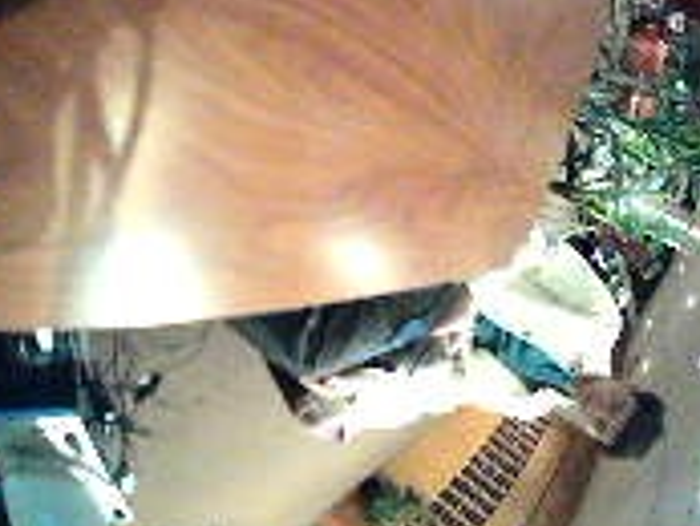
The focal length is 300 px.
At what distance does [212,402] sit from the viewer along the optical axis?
50.19 inches

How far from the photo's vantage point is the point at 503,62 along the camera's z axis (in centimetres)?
16.5

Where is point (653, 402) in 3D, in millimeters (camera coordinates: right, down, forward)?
(708, 371, 474)

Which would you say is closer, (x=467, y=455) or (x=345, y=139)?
(x=345, y=139)

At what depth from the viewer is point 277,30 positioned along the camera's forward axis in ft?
0.279

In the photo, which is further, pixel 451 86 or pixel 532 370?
pixel 532 370

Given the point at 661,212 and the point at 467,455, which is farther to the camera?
the point at 467,455

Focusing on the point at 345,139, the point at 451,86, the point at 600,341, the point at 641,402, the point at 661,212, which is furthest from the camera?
the point at 661,212

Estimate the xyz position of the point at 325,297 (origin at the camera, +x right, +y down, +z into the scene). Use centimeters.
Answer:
(-1.4, 2.0, 17.3)

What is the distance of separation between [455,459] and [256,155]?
521.8cm

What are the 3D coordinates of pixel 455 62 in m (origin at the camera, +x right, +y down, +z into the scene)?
(0.056, -0.111, 0.140)

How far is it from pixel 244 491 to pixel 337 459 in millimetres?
1034

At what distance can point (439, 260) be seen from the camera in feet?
0.789

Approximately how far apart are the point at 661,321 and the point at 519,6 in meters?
6.978

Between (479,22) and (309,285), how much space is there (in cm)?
18.0

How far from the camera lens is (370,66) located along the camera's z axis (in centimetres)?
11.4

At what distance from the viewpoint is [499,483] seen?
3742mm

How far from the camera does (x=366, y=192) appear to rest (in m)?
0.152

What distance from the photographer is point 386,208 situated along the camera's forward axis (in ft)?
0.549

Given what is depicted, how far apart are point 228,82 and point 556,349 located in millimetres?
857

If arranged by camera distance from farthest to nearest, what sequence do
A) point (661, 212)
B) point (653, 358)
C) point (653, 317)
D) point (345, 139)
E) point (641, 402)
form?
point (653, 317) → point (653, 358) → point (661, 212) → point (641, 402) → point (345, 139)

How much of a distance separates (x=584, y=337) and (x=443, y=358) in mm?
370

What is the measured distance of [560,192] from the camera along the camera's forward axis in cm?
81.4
